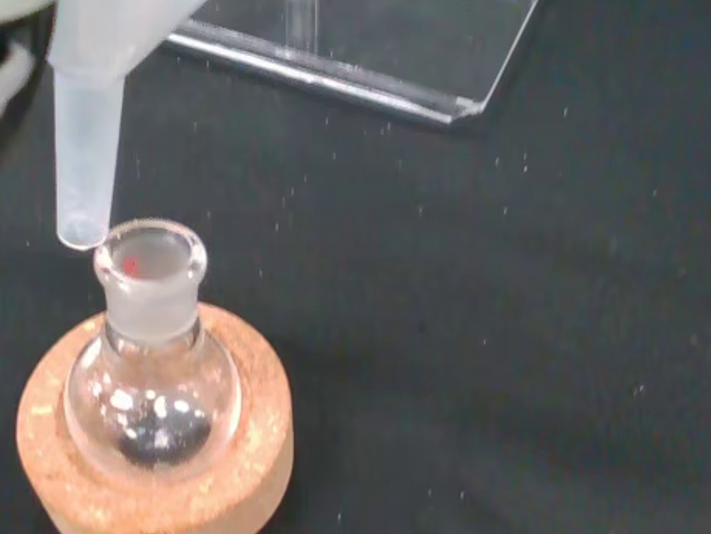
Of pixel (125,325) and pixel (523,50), pixel (125,325) is higher.
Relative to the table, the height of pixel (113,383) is 5.1 cm.
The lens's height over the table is 26.8 cm.
